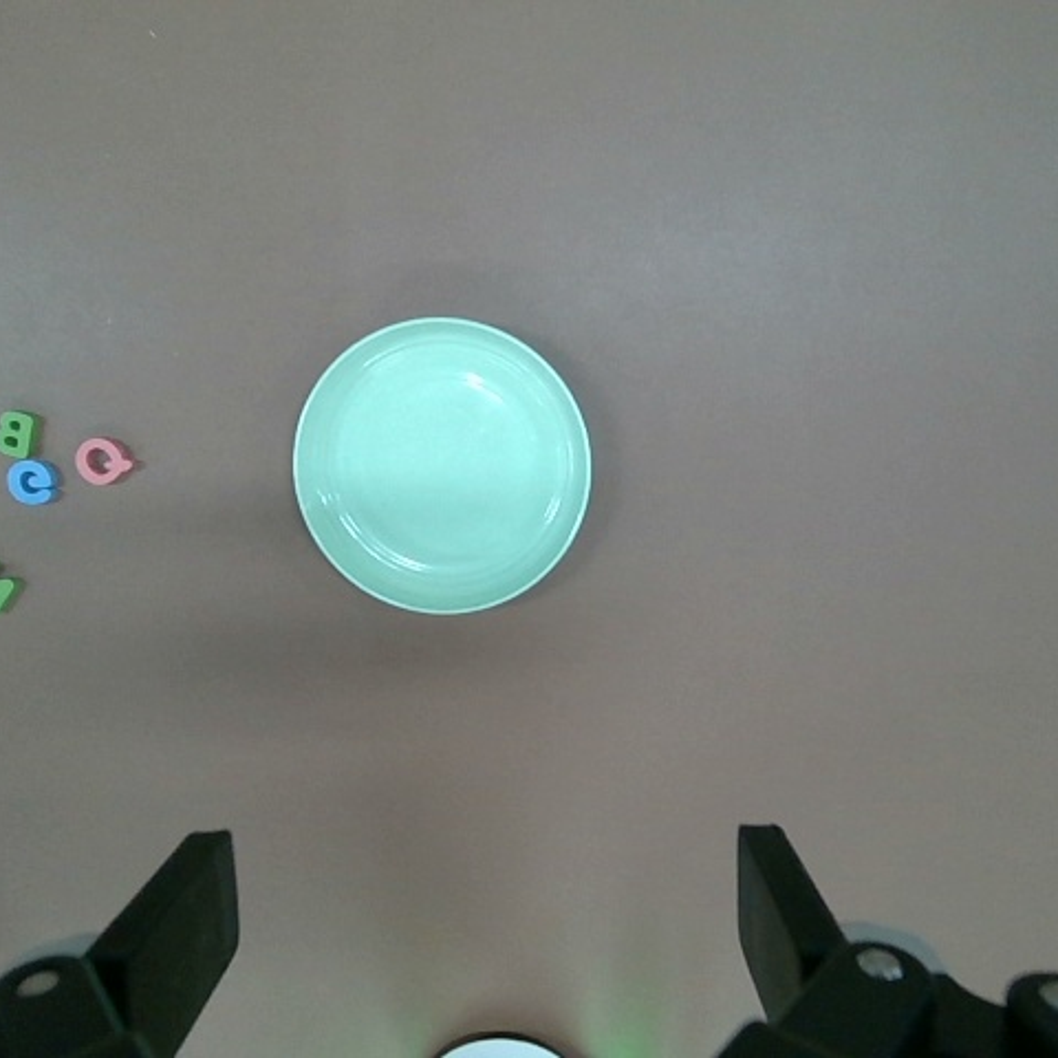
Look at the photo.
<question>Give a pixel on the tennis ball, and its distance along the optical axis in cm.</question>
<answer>not in the image</answer>
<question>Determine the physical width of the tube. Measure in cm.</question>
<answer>not in this picture</answer>
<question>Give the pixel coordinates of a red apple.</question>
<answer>red apple not visible</answer>
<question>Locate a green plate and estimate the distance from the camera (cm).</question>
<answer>(444, 466), 59.0 centimeters</answer>
